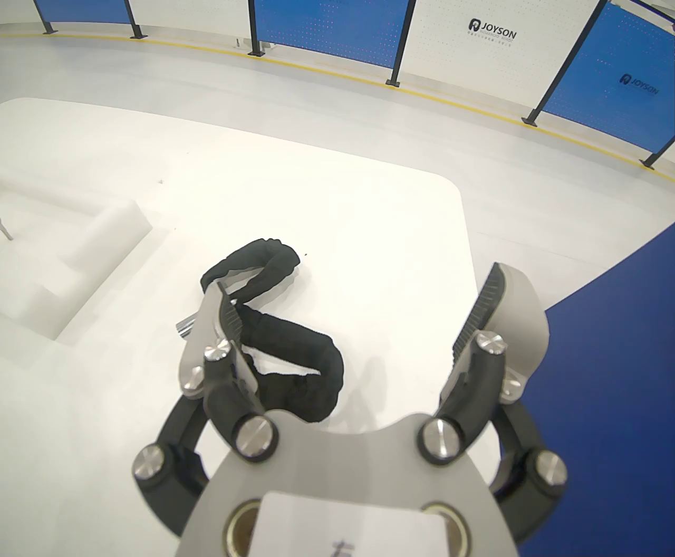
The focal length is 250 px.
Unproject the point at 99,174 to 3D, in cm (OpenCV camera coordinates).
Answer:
(-37.3, -13.8, 35.2)

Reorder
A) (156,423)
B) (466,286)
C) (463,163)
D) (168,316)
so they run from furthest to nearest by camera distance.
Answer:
(463,163) > (466,286) > (168,316) > (156,423)

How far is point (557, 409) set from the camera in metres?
0.354

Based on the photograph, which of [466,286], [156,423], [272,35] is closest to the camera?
[156,423]

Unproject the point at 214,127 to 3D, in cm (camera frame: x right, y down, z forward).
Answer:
(-24.8, -26.4, 46.6)

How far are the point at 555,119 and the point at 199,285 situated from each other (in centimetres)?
346.9

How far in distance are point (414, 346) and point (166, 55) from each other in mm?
3578

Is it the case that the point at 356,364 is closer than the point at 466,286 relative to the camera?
Yes

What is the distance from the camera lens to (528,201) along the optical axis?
1667 mm

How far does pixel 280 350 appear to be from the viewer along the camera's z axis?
233 mm

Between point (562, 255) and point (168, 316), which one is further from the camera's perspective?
point (562, 255)

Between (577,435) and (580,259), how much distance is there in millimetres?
1528

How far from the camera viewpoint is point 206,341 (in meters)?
0.086

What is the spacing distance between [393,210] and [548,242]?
1514mm

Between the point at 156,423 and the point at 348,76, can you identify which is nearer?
the point at 156,423

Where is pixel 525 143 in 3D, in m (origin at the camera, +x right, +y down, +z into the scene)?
(1.613, -1.096, 2.209)

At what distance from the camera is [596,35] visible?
6.169 ft

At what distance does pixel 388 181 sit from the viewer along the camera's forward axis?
1.464ft

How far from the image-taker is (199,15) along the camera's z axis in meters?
2.375

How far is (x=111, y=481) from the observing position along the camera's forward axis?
6.66 inches

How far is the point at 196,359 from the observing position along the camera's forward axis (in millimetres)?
82

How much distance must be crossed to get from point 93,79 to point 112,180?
9.231ft

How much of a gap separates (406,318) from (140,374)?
273 millimetres
